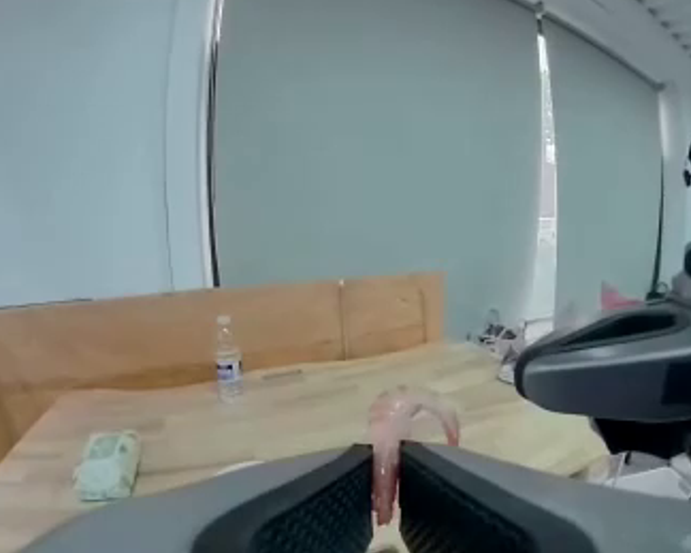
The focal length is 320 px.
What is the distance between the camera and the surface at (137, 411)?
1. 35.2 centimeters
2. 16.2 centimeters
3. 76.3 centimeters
3
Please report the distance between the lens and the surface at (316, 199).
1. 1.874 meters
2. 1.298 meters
2
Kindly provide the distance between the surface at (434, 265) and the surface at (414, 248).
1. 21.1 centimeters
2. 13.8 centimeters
2
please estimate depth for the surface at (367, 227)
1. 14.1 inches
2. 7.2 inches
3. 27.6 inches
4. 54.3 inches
4
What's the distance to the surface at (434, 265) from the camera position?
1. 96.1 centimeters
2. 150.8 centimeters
2
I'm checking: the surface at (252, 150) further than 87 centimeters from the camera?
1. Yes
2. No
1
